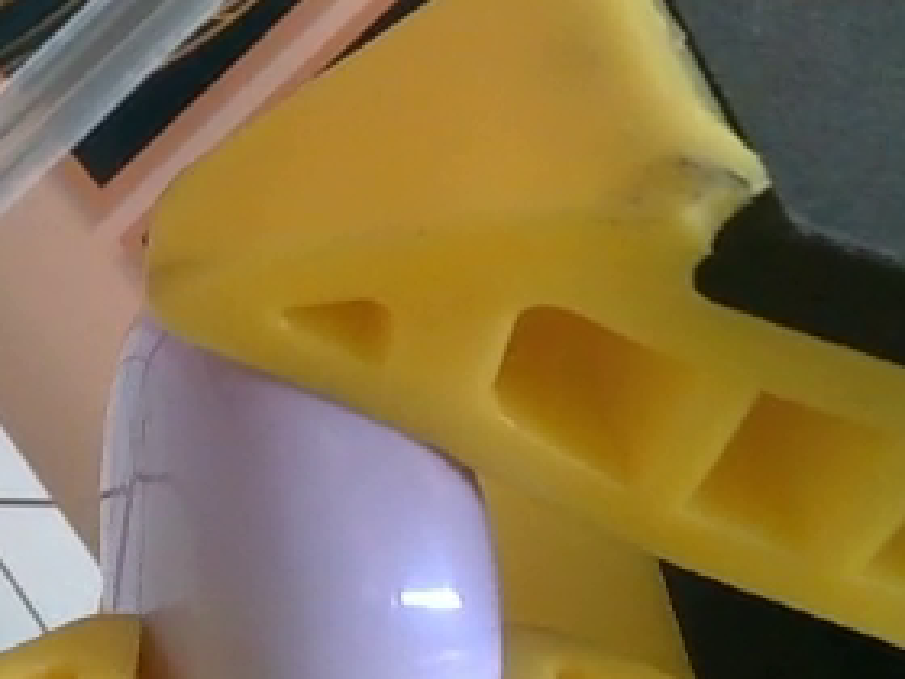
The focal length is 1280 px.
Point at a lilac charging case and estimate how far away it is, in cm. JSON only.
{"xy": [305, 667], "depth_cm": 7.5}
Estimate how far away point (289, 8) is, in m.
0.77
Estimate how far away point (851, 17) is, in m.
0.08
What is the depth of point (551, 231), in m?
0.07
